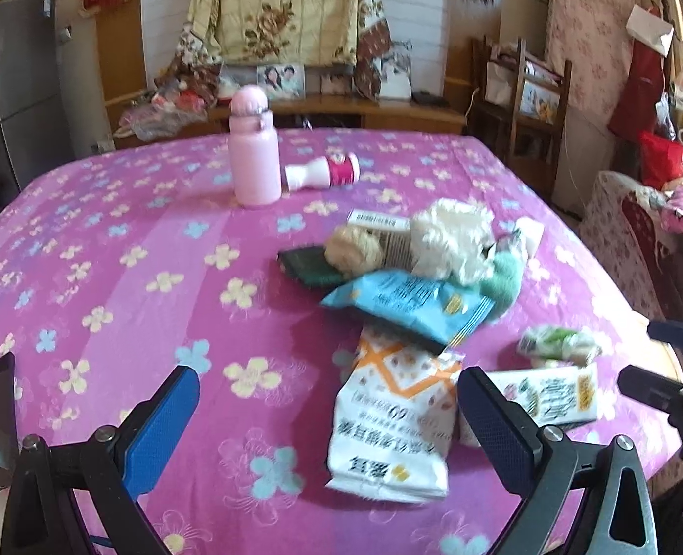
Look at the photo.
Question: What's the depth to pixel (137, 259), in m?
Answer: 0.315

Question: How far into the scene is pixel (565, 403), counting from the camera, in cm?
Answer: 15.9

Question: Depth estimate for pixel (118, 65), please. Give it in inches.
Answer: 42.9

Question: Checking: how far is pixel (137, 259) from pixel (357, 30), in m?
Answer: 1.417

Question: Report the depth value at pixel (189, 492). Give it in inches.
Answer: 5.6

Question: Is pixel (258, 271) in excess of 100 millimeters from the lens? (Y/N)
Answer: Y

